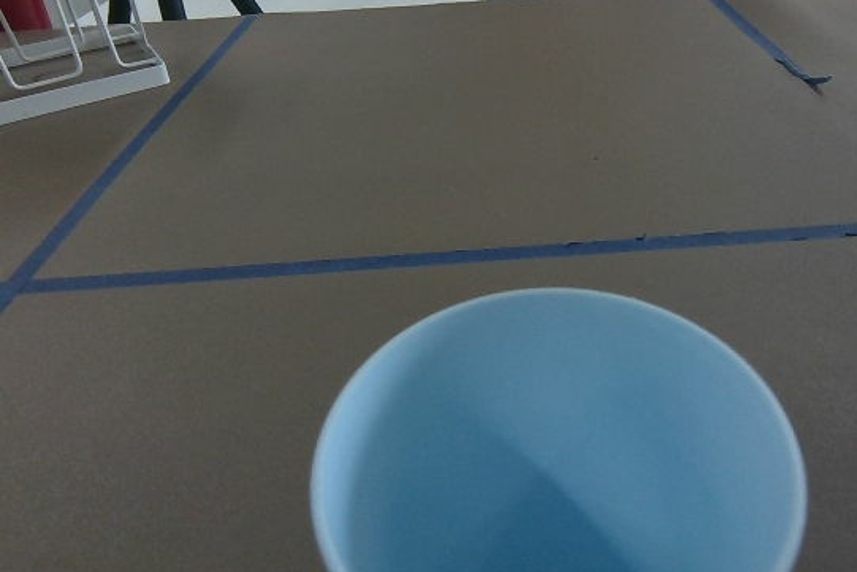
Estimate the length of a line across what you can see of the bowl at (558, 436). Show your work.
Real size ≈ 7.9 cm
Edges: (319, 439), (796, 439)
Apparent size = 796 - 319 = 477 px
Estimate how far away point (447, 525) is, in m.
0.157
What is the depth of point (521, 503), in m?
0.163
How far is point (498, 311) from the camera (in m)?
0.150
